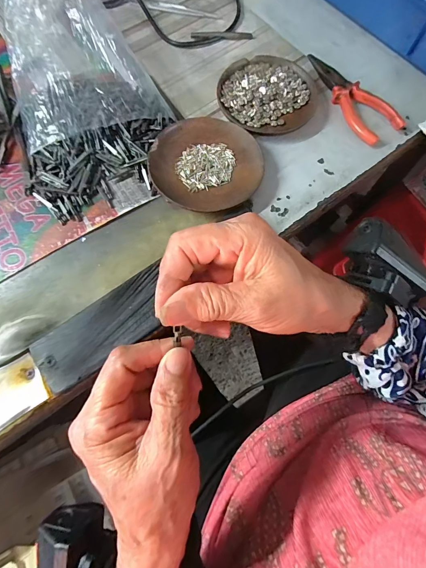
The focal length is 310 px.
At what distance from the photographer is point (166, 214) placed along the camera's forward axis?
12.20 inches

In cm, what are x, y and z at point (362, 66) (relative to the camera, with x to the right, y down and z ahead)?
(19.8, -28.8, 36.5)

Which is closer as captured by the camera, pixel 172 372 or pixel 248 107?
pixel 172 372

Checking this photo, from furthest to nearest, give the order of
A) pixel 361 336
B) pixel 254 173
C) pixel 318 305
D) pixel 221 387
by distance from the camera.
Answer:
pixel 221 387 → pixel 254 173 → pixel 361 336 → pixel 318 305

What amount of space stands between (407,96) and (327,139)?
0.445 ft

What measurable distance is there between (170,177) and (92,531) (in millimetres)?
274

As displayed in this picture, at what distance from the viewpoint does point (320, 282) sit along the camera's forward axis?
17.9 centimetres

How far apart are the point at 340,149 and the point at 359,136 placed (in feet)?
0.09

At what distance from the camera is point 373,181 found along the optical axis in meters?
0.72

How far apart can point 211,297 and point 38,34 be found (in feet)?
1.11

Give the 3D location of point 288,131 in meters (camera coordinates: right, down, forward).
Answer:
(0.088, -0.176, 0.331)

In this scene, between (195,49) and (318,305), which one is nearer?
(318,305)

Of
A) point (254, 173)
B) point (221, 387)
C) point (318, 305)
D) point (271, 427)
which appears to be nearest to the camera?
point (318, 305)

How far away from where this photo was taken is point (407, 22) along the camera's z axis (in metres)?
0.33

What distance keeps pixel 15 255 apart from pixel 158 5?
1.247ft

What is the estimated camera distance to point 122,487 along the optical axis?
171 mm

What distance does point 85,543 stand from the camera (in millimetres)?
198

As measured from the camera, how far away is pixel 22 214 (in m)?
0.32

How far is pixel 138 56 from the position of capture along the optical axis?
368 millimetres

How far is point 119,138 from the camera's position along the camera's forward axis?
1.053 feet

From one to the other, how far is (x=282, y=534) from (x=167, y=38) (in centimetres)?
53.5

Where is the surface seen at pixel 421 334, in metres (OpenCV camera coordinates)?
(0.156, 0.036, 0.219)

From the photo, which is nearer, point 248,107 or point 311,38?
point 248,107
